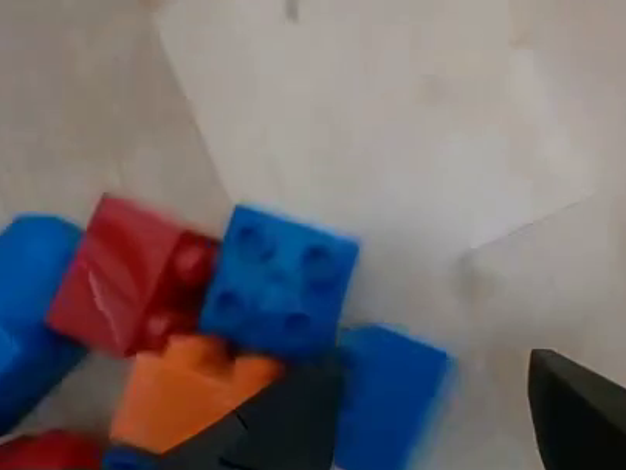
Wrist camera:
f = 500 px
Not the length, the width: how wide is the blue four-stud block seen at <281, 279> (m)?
0.031 m.
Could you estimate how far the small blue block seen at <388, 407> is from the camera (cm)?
11.0 cm.
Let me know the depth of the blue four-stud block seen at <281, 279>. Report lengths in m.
0.120 m.
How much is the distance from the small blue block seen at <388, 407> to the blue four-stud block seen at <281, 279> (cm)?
3.9 cm.
